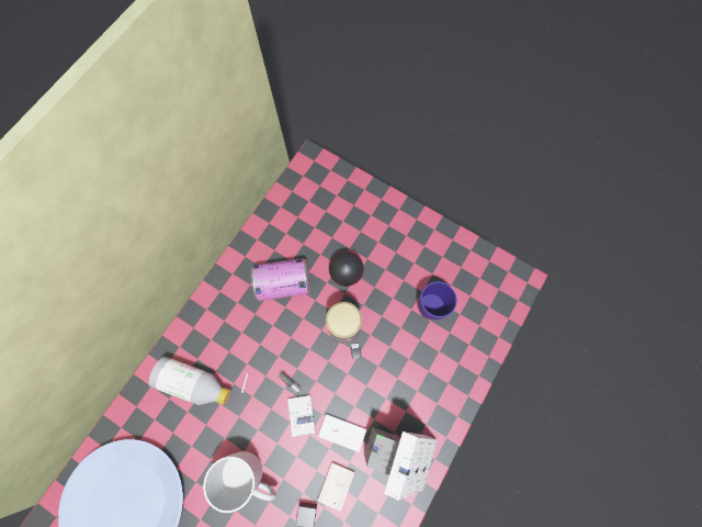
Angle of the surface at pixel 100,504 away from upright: 90°
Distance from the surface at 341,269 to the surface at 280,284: 5 inches
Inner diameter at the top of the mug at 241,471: 3 inches
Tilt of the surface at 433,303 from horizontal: 1°
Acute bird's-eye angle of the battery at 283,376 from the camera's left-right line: 41°
